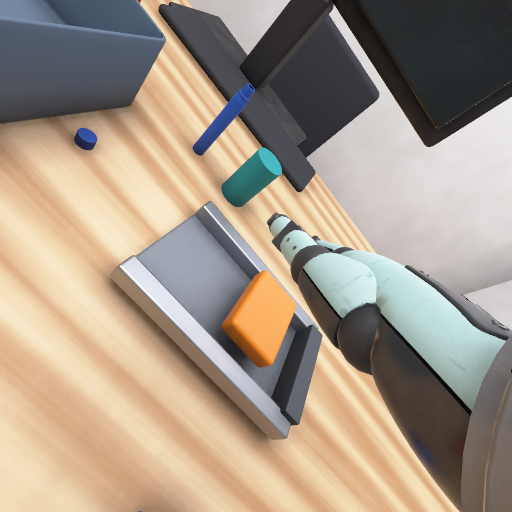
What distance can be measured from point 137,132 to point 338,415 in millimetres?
440

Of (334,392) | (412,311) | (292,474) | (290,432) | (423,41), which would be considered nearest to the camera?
(412,311)

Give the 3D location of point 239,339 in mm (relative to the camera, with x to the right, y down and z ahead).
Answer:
(-15, 78, 263)

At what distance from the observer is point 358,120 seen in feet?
5.700

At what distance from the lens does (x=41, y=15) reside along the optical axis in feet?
1.034

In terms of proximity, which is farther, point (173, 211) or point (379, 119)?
point (379, 119)

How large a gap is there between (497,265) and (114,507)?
7.769 feet

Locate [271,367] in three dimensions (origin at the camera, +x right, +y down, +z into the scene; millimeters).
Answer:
(17, 125, 318)

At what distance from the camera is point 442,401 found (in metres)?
0.050

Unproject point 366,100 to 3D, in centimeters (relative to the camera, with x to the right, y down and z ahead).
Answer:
(44.0, -61.9, 112.9)

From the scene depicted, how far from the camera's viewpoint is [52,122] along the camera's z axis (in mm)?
272

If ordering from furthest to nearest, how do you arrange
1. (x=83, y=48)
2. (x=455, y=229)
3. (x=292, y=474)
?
(x=455, y=229), (x=292, y=474), (x=83, y=48)

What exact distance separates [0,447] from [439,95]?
0.705 metres

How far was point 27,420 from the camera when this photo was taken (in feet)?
0.568

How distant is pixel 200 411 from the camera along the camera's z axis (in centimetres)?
24.9

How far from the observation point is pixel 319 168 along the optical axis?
1.972 meters

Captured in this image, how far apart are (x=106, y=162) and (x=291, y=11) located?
49.0cm

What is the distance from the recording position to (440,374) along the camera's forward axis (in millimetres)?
52

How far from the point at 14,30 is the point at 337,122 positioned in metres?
1.217

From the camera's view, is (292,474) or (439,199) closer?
(292,474)

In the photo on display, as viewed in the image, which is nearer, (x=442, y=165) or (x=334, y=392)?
(x=334, y=392)

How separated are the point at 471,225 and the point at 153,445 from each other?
216.6 cm

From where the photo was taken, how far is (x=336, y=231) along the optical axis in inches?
25.30
